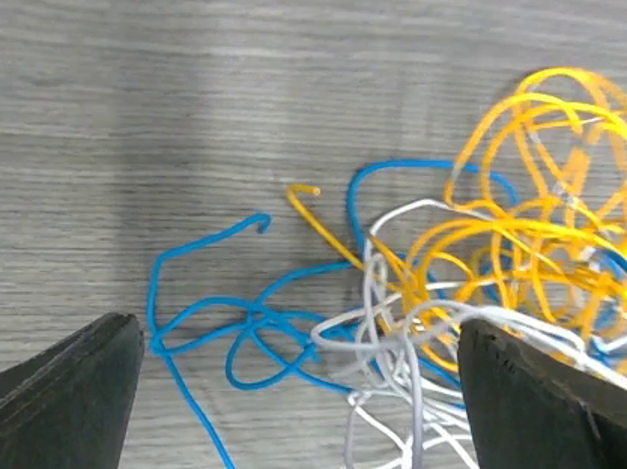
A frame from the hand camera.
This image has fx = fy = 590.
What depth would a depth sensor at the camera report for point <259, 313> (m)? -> roughly 0.188m
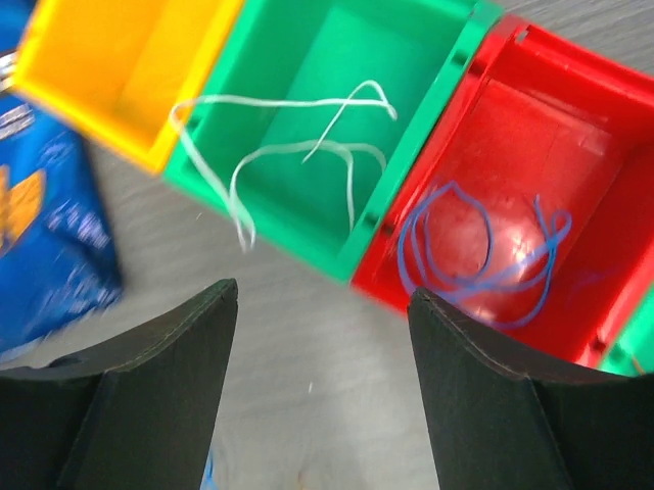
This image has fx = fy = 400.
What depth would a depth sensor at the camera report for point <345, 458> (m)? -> roughly 0.289m
